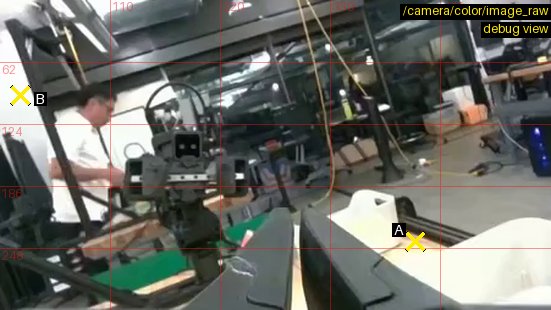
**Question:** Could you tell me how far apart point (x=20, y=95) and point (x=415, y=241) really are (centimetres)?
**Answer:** Around 389 cm

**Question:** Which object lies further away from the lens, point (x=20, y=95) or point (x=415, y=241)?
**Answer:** Point (x=20, y=95)

